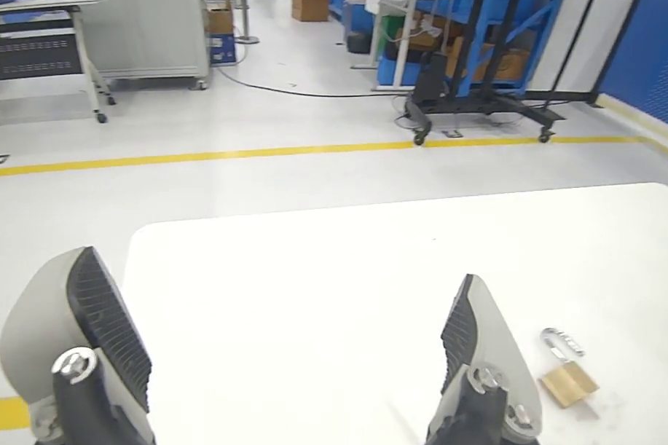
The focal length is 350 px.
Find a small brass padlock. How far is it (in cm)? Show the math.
Pixel: (569, 384)
Edges: (544, 330), (578, 400)
Size in the image = √((578 - 544)² + (400 - 330)²) = 78 px
Physical size ≈ 7.9 cm
Distance = focal length · physical size / size in the image = 350 · 7.9 / 78 = 35.4 cm
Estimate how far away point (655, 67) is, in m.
2.397
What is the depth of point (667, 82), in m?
2.346
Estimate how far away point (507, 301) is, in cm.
41.3
